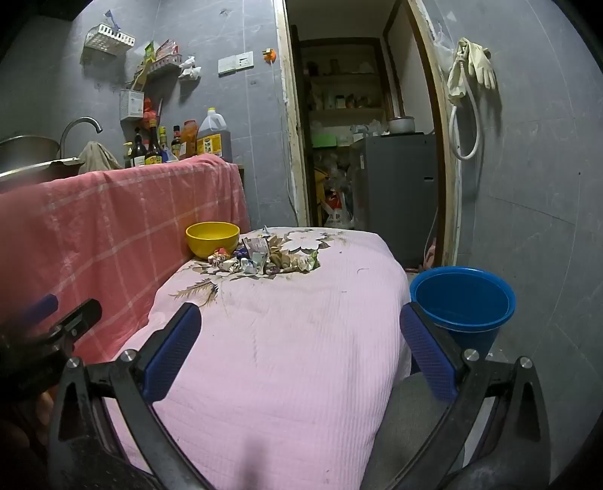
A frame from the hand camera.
the spot at pixel (308, 143) camera range:
1803 mm.
camera-to-spot at pixel (293, 386) distance:
198 mm.
3D dist the spot at pixel (349, 75) to the spot at pixel (288, 126):
1538 mm.
camera range to the spot at pixel (190, 215):
558 mm.
lens-to-spot at pixel (320, 335) distance:
265 mm.
Distance (the spot at pixel (293, 386), the spot at pixel (308, 143)):
1863 mm.
